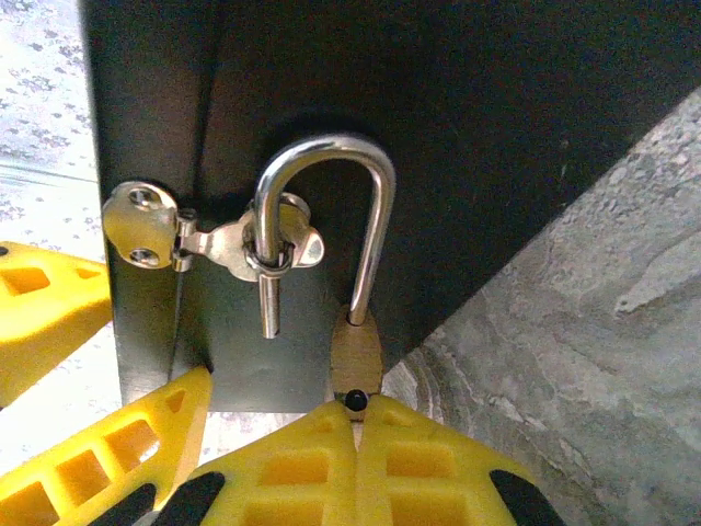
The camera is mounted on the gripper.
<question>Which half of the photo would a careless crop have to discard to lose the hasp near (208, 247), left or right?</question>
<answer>Left.</answer>
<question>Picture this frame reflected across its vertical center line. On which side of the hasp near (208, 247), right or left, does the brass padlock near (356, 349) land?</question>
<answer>Left.</answer>
